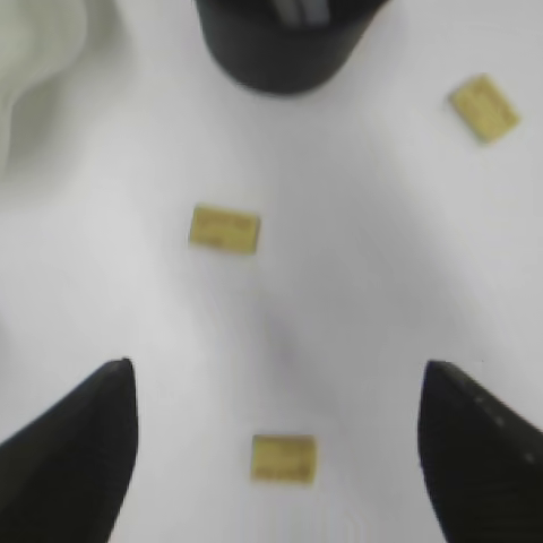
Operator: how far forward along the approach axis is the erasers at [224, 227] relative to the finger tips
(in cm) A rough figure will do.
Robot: ~16 centimetres
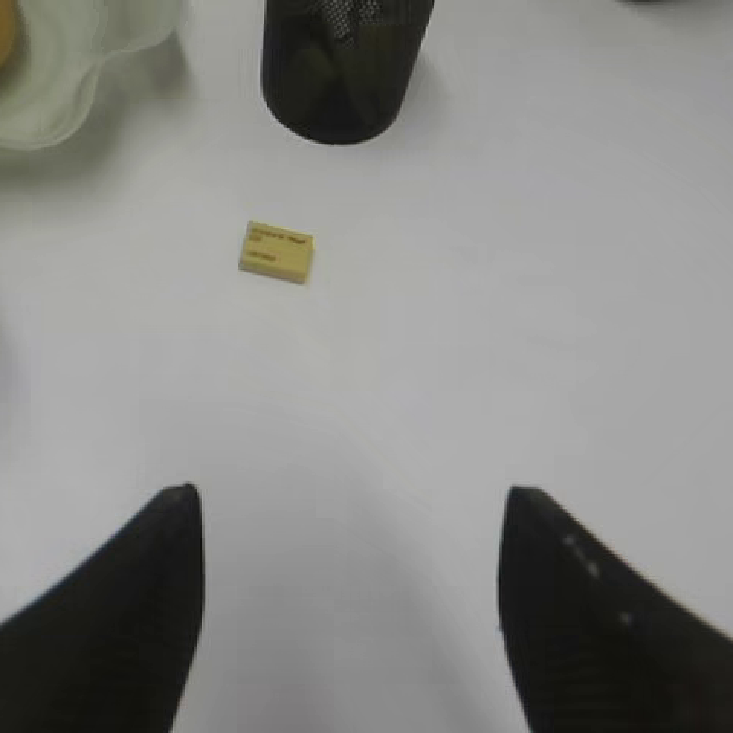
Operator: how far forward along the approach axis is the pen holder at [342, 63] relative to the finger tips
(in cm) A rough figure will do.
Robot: ~26 centimetres
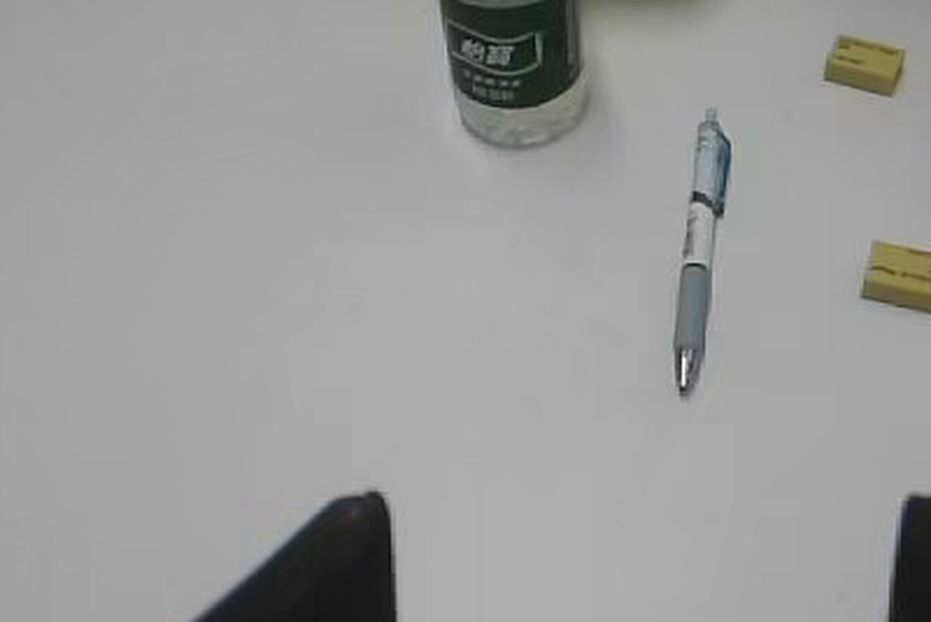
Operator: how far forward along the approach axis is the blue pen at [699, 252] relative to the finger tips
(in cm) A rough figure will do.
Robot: ~33 centimetres
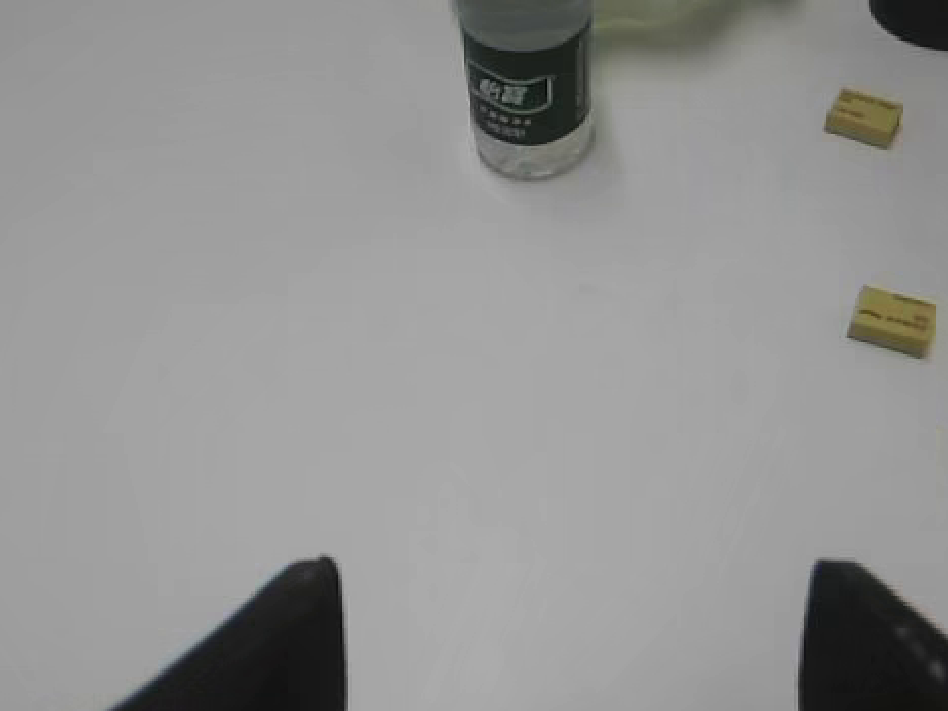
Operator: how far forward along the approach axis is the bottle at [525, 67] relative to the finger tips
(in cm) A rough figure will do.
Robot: ~35 centimetres
